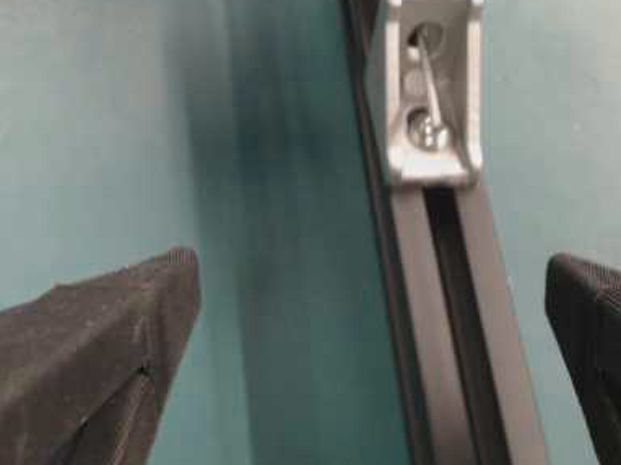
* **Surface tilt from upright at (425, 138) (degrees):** 80
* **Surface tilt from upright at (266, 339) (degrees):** 90
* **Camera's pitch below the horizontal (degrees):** 56
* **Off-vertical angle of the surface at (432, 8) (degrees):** 0
